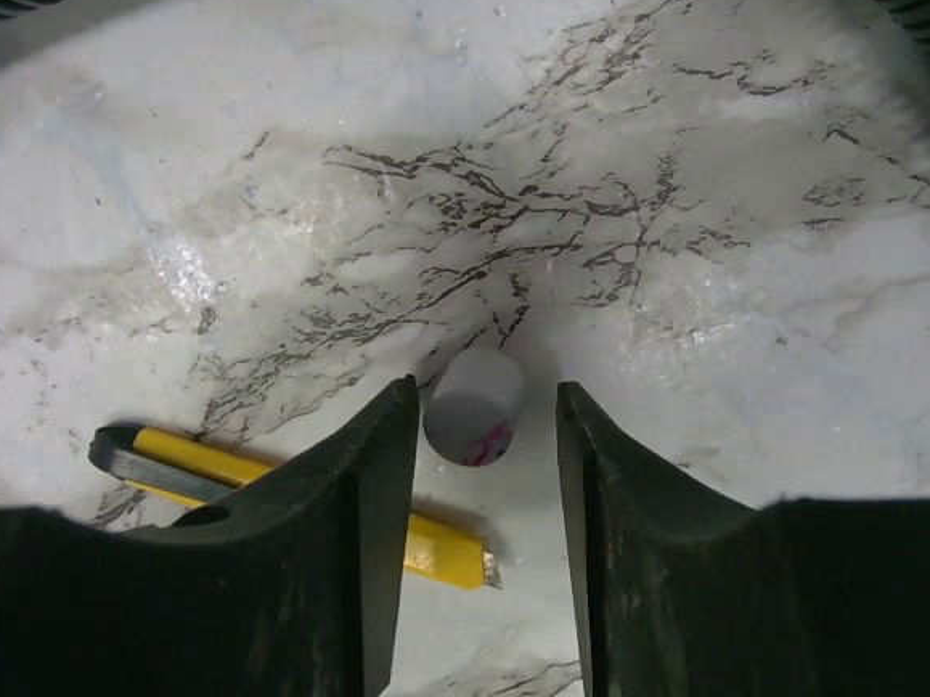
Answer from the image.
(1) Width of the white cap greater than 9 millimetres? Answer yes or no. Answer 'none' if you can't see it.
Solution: Yes.
